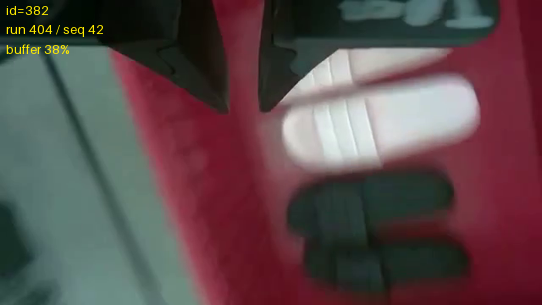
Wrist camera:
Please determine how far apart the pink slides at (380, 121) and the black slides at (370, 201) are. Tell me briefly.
112 millimetres
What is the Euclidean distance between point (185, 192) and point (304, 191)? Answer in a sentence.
I'd say 199 millimetres.
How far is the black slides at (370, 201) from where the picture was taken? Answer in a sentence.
I'd estimate 386 millimetres.
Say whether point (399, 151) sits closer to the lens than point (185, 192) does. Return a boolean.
false
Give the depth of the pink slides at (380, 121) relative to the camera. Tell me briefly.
Roughly 366 millimetres from the viewpoint.
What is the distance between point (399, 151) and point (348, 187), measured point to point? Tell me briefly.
Roughly 87 millimetres in a straight line.
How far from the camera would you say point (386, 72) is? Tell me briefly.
Looks like 374 millimetres.
